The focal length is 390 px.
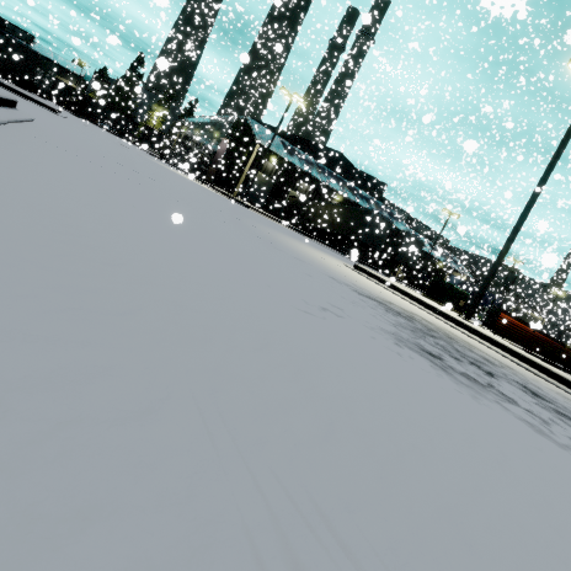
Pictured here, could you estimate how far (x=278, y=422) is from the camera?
1.32 meters

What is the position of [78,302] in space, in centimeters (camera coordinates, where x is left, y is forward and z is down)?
(75, 152, 6)

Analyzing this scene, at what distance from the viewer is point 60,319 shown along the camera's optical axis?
52.8 inches

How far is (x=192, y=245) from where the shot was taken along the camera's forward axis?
12.1ft

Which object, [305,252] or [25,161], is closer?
[25,161]

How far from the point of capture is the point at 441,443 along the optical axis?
1817 mm

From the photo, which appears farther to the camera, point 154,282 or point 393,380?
point 393,380

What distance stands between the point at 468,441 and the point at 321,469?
1204mm

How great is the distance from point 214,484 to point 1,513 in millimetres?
389

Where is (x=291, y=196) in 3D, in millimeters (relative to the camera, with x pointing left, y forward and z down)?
(-823, 45613, -10382)

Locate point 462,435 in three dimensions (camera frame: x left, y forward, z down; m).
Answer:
(-0.95, 2.04, 0.80)

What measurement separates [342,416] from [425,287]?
48.1 m

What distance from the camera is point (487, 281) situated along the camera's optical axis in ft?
43.9

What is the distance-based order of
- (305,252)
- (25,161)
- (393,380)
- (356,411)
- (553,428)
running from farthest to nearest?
(305,252) → (25,161) → (553,428) → (393,380) → (356,411)

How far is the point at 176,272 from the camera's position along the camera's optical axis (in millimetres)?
2592

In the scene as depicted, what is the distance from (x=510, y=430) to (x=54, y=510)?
286 cm

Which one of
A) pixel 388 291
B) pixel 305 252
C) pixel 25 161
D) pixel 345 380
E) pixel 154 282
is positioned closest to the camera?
pixel 345 380

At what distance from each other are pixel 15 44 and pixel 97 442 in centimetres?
4906

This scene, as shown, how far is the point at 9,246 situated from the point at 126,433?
1188mm

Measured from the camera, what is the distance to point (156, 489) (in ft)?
2.79

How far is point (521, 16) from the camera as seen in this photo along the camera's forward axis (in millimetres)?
7144

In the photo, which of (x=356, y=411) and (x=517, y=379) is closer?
(x=356, y=411)

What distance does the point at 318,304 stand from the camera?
3821 mm
